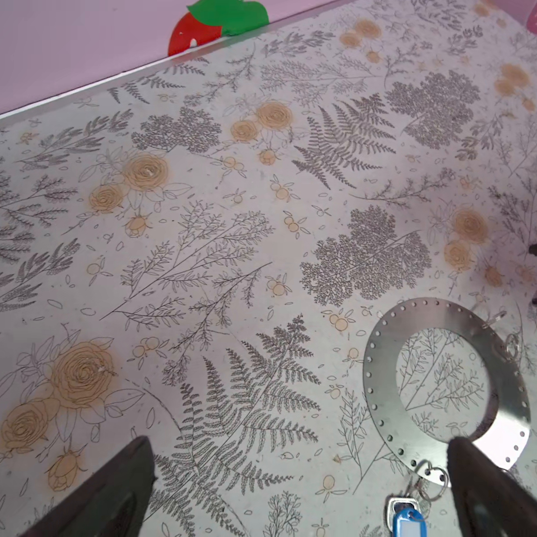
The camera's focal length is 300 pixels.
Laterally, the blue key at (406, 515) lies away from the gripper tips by 3 in right.
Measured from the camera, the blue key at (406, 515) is 8 in away.
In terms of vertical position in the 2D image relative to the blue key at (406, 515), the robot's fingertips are further up.
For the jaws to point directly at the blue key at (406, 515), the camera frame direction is down.
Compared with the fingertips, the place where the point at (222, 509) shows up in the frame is lower.
